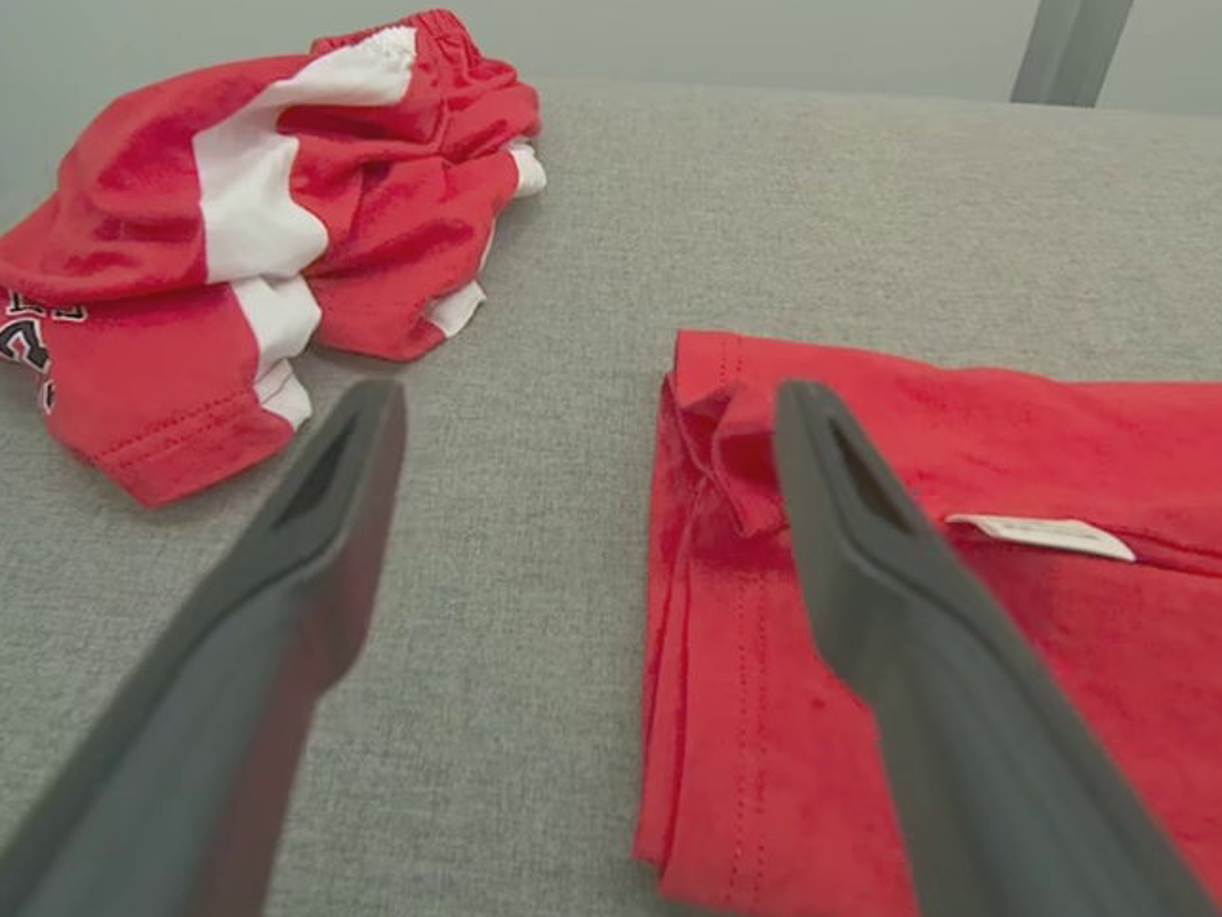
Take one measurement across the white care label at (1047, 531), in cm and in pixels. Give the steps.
Physical size ≈ 3.9 cm
Opposite edges: (950, 515), (1127, 545)
Size in the image = √((1127 - 950)² + (545 - 515)²) = 180 px
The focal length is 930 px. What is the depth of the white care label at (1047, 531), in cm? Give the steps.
Depth = focal length · physical size / size in the image = 930 · 3.9 / 180 = 20.1 cm
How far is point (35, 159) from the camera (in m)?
0.883
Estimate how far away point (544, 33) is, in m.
0.781
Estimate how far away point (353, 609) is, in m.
0.086
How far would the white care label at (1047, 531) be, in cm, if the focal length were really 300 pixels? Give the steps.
Depth = focal length · physical size / size in the image = 300 · 3.9 / 180 = 6.5 cm
